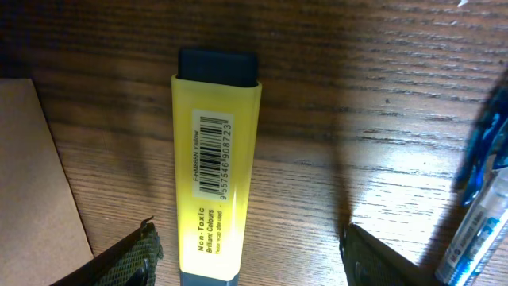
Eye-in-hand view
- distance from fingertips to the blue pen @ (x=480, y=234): 7.6 cm
